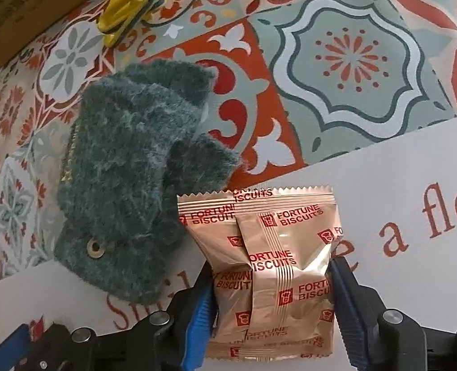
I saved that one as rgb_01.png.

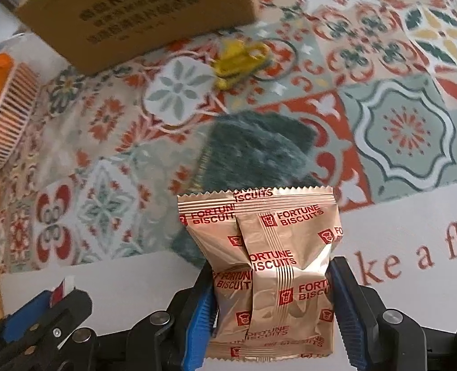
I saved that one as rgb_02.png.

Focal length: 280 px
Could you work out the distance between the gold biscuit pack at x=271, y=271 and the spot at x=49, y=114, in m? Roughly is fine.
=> 0.40 m.
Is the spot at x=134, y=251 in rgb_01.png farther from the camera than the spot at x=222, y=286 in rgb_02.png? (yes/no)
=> Yes.
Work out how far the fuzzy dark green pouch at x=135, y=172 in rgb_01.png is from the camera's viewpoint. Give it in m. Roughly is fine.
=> 0.12 m.
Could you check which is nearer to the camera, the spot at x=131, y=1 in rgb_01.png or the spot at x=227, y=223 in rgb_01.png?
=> The spot at x=227, y=223 in rgb_01.png.
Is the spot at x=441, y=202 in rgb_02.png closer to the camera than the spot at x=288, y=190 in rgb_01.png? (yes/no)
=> No.
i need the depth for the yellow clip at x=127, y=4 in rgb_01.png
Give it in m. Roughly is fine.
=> 0.15 m.
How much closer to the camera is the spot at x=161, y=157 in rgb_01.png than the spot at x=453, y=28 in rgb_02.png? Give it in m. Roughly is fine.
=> 0.07 m.
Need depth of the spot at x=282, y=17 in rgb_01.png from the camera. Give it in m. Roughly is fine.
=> 0.14 m.
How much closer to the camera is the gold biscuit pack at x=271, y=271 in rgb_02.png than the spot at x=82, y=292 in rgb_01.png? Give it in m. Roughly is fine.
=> 0.07 m.
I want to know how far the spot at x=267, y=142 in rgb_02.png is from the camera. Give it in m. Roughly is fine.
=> 0.18 m.
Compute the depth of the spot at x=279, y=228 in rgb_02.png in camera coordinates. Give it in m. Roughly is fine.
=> 0.10 m.
